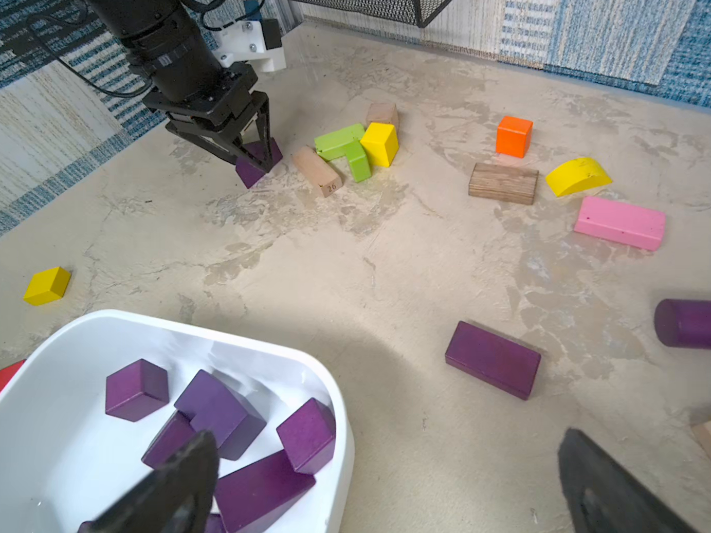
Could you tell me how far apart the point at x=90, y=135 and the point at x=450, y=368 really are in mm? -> approx. 635 mm
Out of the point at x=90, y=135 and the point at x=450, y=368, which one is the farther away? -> the point at x=90, y=135
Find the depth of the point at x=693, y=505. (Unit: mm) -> approx. 177 mm
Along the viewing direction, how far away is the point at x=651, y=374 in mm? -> approx. 214 mm
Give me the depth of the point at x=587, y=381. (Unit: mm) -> approx. 223 mm
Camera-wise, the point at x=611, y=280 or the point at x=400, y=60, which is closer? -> the point at x=611, y=280
